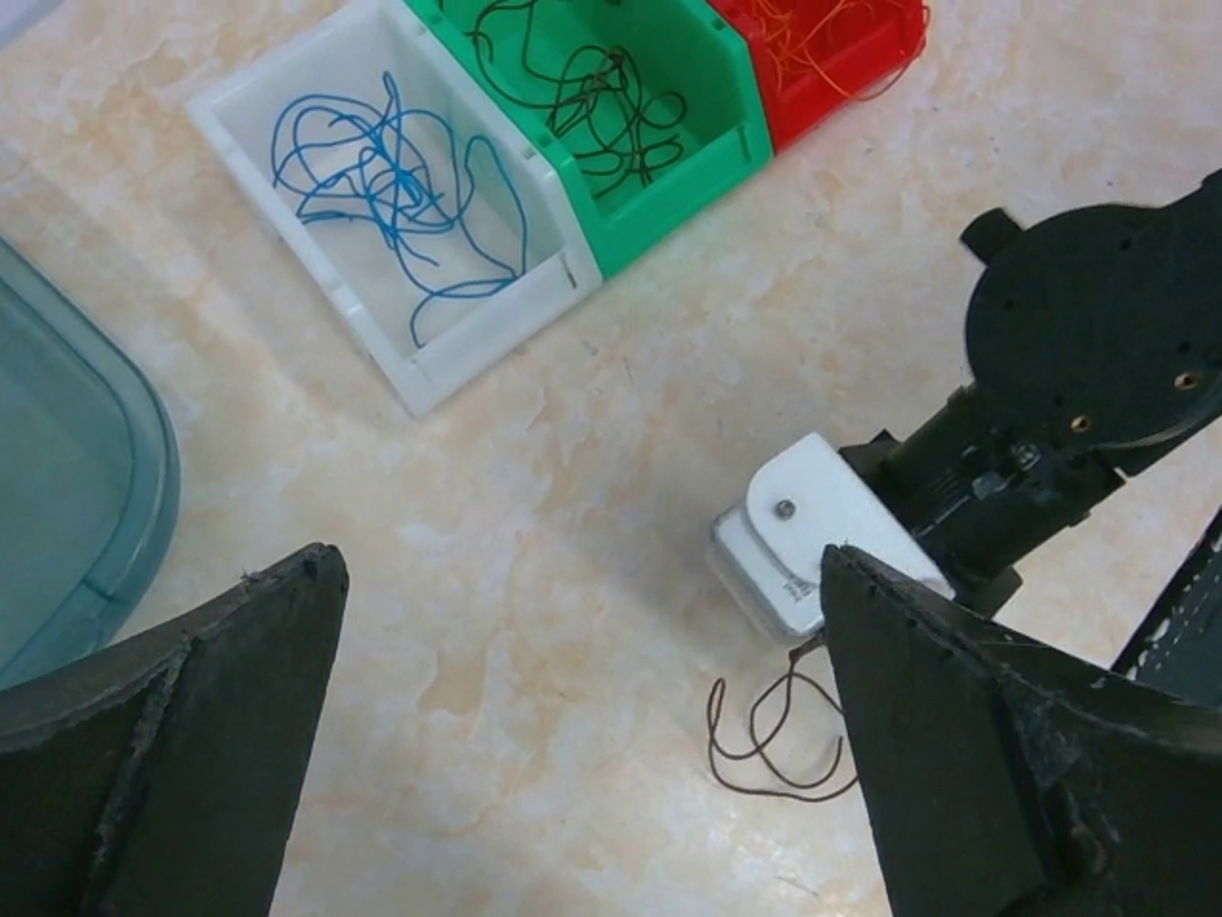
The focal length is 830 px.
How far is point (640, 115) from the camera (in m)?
0.475
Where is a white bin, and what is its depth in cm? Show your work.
Pixel: (371, 42)
Edges: (305, 262), (501, 113)
Apparent span = sqrt((501 - 305)^2 + (262 - 113)^2) = 246 px
Physical span ≈ 11.8 cm
Distance = focal length * physical span / apparent span = 830 * 11.8 / 246 = 39.8 cm
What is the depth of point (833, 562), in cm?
14.3
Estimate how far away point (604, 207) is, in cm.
46.6
